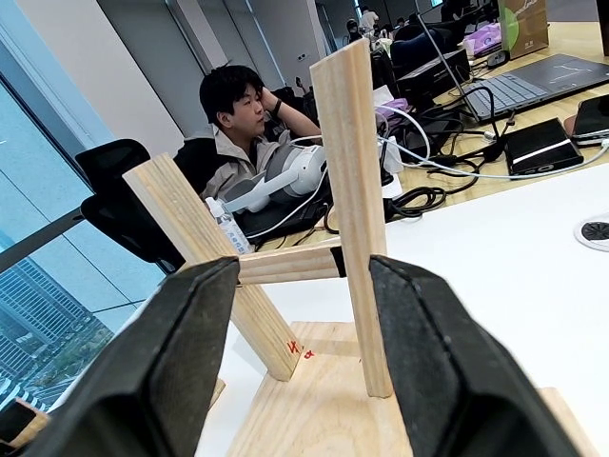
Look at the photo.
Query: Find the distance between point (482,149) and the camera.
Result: 48.6 centimeters
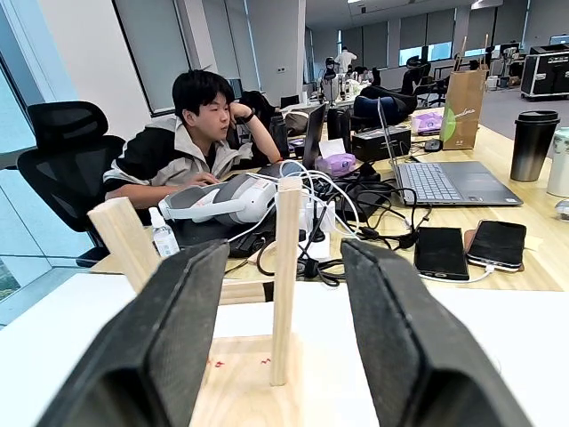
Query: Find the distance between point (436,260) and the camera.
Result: 43.4 centimeters
